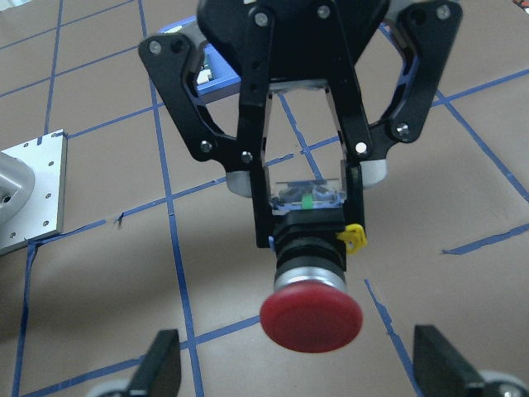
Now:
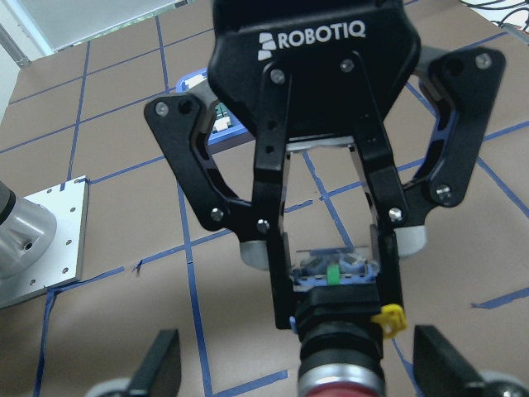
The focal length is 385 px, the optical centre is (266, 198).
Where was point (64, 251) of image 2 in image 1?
[44, 204]
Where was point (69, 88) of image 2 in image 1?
[43, 39]
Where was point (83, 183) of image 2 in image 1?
[60, 137]
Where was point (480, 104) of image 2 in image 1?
moved
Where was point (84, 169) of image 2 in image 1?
[61, 123]
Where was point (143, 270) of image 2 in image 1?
[124, 223]
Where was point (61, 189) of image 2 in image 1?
[38, 143]
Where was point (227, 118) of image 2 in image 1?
[208, 71]
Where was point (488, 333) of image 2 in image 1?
[457, 277]
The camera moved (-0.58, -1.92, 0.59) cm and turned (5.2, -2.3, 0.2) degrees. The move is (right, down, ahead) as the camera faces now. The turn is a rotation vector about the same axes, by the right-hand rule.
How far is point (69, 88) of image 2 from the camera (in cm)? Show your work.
Same point in image 1: (43, 39)
Lens distortion: small
Corrected for the turn = (43, 39) rotated by (-5.2, 2.3, -0.2) degrees = (69, 82)
Disparity in y = 82 - 88 = -6 px, too small to triangulate
Depth by eye ≈ 108.5 cm
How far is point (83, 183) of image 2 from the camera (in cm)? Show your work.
Same point in image 1: (60, 137)
Lens distortion: small
Corrected for the turn = (60, 137) rotated by (-5.2, 2.3, -0.2) degrees = (81, 174)
Disparity in y = 174 - 183 = -9 px, too small to triangulate
Depth by eye ≈ 77.4 cm
